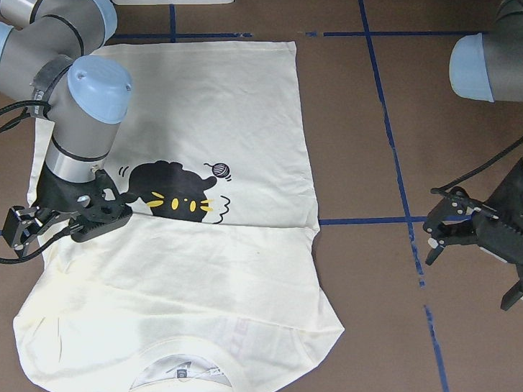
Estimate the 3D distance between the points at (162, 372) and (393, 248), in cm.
42.6
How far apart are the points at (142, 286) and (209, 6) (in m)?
0.581
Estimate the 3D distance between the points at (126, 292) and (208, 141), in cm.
29.9
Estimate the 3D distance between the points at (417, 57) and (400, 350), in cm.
57.6
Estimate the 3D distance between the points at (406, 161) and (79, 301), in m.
0.618
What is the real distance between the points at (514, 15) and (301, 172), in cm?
41.3
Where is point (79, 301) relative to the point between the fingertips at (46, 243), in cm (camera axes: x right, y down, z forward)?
4.8, 9.2, 1.0
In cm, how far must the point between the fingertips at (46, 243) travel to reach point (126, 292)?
14.5
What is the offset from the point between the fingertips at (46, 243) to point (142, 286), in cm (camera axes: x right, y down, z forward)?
14.5, 7.2, 2.2
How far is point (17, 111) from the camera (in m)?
0.914
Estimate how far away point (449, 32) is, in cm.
103.5
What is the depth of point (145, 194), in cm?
85.0
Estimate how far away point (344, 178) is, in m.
0.886
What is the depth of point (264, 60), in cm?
97.5
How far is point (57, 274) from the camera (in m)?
0.764
